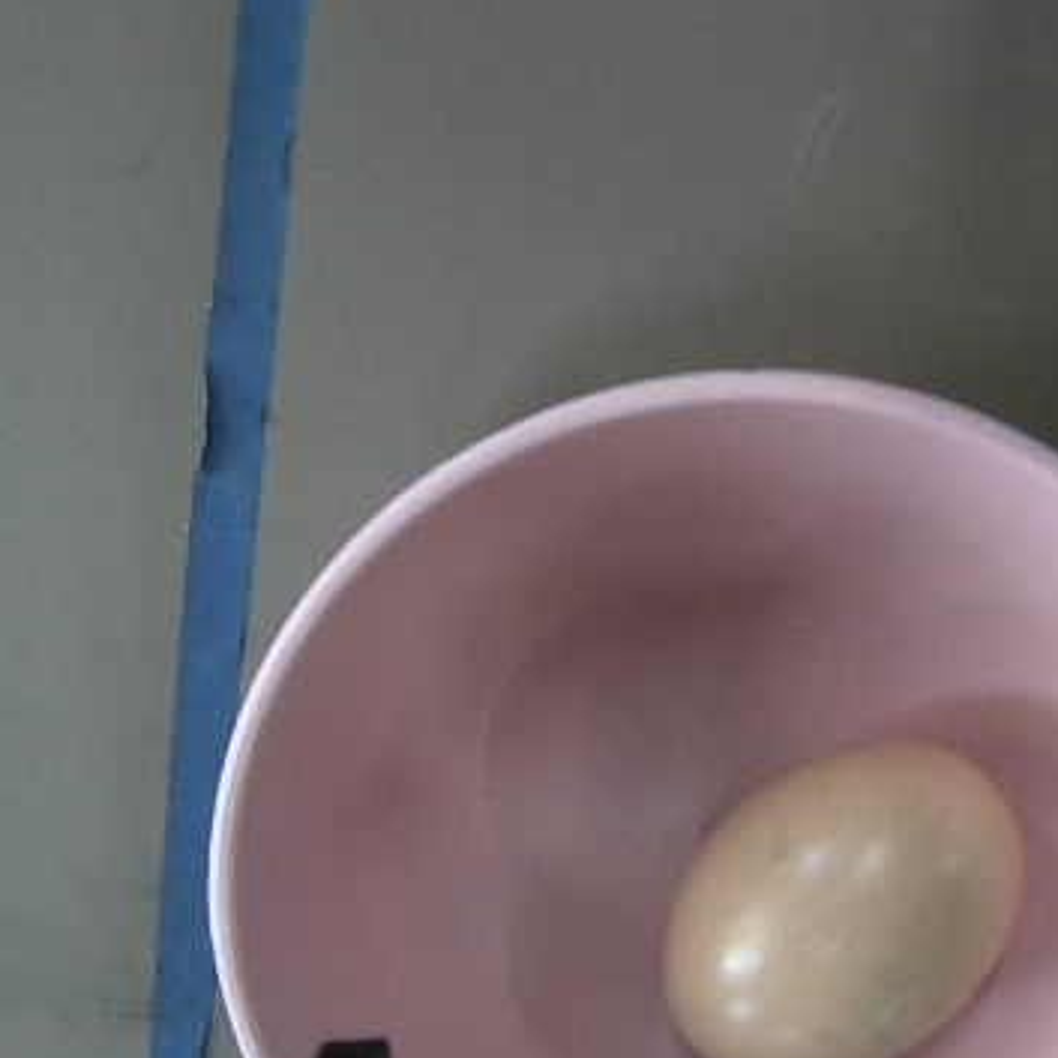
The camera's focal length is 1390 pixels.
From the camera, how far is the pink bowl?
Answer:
Approximately 20.8 cm.
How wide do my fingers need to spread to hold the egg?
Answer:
Probably around 5.8 cm.
